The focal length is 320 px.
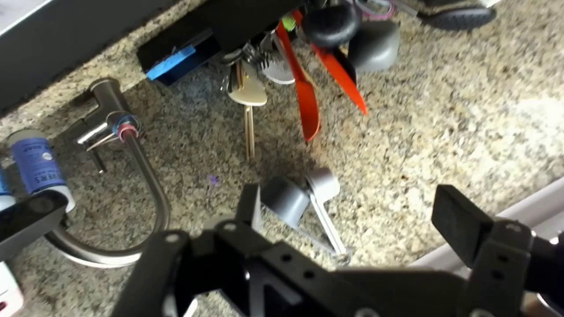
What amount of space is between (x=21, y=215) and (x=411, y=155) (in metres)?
0.540

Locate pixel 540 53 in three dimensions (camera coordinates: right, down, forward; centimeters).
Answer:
(44.6, -18.4, 56.5)

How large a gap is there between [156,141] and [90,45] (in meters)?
0.202

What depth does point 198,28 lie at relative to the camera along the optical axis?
0.594m

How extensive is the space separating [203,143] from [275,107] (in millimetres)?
158

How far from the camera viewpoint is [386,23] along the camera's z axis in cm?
47.1

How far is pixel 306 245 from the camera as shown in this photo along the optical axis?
572 millimetres

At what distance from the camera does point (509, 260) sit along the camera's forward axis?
0.091 m

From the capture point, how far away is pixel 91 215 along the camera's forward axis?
0.657 m

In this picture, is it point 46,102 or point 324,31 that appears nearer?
point 324,31

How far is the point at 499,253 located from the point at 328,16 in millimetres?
401

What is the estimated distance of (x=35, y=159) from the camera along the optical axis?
614mm

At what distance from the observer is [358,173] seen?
0.578m

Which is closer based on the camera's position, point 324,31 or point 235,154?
point 324,31

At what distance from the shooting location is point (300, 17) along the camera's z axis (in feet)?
1.846

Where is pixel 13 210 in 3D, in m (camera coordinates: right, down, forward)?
(-0.247, 0.047, 0.296)

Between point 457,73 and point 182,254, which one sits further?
point 457,73

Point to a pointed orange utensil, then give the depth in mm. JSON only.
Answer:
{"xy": [342, 76], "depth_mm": 461}
